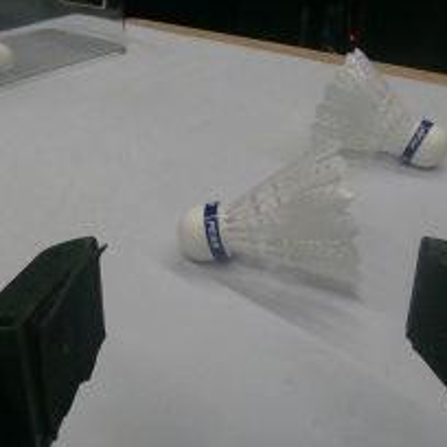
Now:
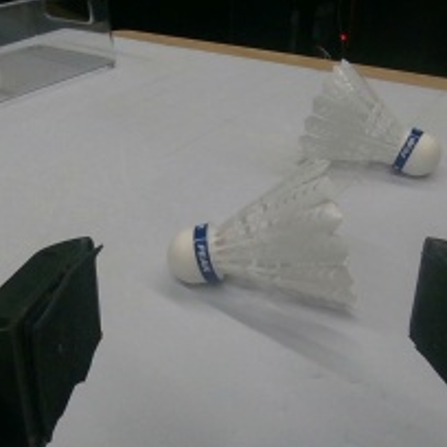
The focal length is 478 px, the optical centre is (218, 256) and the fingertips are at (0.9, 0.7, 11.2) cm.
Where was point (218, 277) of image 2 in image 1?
[226, 254]
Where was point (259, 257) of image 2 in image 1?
[268, 236]
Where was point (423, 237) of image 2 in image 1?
[423, 234]
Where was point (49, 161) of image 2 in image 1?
[59, 140]
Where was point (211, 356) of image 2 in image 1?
[218, 330]
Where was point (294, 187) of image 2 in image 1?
[307, 166]
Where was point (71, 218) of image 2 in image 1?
[81, 195]
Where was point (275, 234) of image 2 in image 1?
[285, 212]
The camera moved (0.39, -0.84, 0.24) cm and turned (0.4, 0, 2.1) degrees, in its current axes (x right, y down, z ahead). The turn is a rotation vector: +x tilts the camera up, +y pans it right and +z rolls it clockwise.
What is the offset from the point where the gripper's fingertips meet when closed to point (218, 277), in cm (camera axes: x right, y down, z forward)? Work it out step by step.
Match in image 1: (226, 254)
Lens distortion: small
Without the rotation = (226, 254) rotated by (-0.4, 0, -2.1) degrees = (226, 257)
Parallax in y = 257 - 277 = -20 px
Pixels from centre = 257 - 256 = 1 px
Depth = (focal length · move down - pixels from centre · move ahead) / parallax = (478 · (-0.84) - 1 · 0.24) / (-20) = (-401.52 - 0.24) / (-20) = -401.76 / (-20) = 20.1 cm
Right of the camera = (x - centre x) · depth / focal length = (218 - 218) · 20.1 / 478 = 0.0 cm
Down from the camera = (y - centre y) · depth / focal length = (277 - 256) · 20.1 / 478 = 0.9 cm
Offset = (right, down, depth) - fingertips = (0.0, 0.9, 20.1) - (0.9, 0.7, 11.2) = (-0.9, 0.2, 8.9) cm
Would closing now pinch that exact spot? no
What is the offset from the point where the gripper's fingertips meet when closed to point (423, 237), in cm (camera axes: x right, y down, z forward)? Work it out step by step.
Match in image 1: (423, 234)
Lens distortion: too large to triangulate
Estimated depth ≈ 23.9 cm
Right of the camera = (x - centre x) · depth / focal length = (423 - 218) · 23.9 / 478 = 10.2 cm
Down from the camera = (y - centre y) · depth / focal length = (237 - 256) · 23.9 / 478 = -0.9 cm
Offset = (right, down, depth) - fingertips = (10.2, -0.9, 23.9) - (0.9, 0.7, 11.2) = (9.3, -1.6, 12.7) cm
Would closing now pinch that exact spot? no
